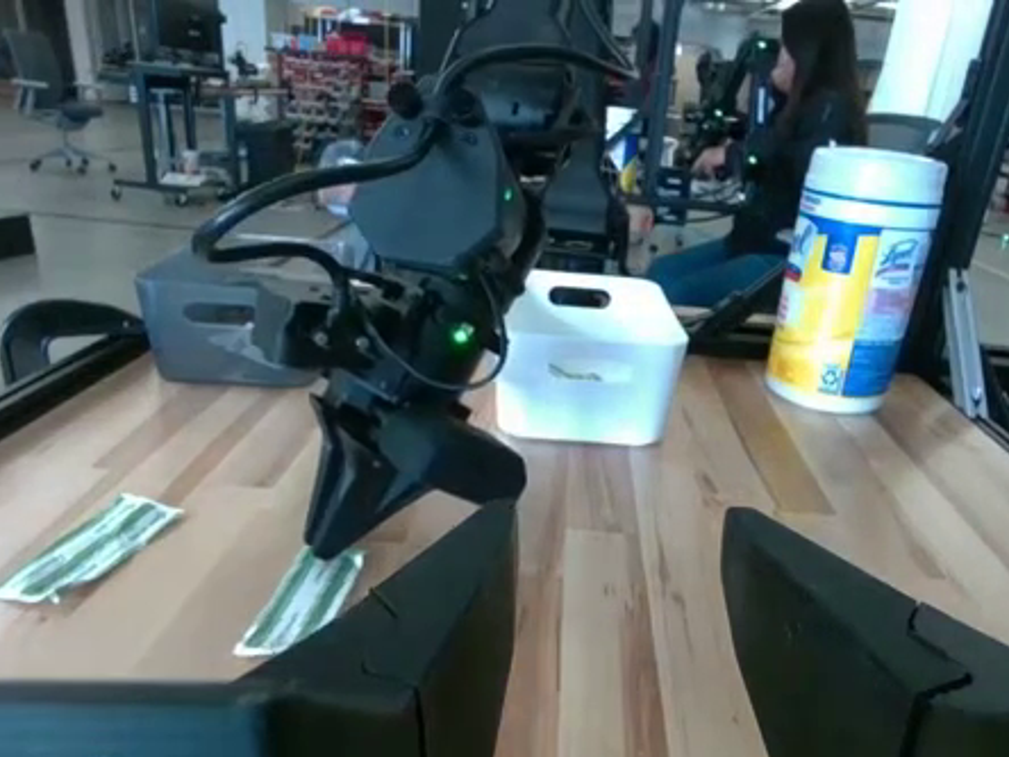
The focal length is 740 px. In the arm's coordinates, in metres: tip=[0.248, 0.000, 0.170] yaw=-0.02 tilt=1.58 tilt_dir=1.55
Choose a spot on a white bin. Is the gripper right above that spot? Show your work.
White bin: at (596, 355)
Going straight down, the gripper lands: below the picture
Gap right in the picture ~ 0.016 m
Gap up in the picture ~ 0.400 m
Picture right, in the arm's axes = (cos(yaw), sin(yaw)) = (cos(-0.02), sin(-0.02)) = (1.000, -0.020)
Picture up, in the arm's axes = (-sin(yaw), cos(yaw)) = (0.020, 1.000)
Move = gap right * picture right + gap up * picture up = 0.016 * (1.000, -0.020) + 0.400 * (0.020, 1.000) = (0.024, 0.400) m
Goal = tip + move = (0.248, 0.000) + (0.024, 0.400) = (0.272, 0.400) m
Distance to move = sqrt(0.024**2 + 0.400**2) = 0.401 m
Lined up (within 0.02 m)? 0.401 >= 0.02, so no
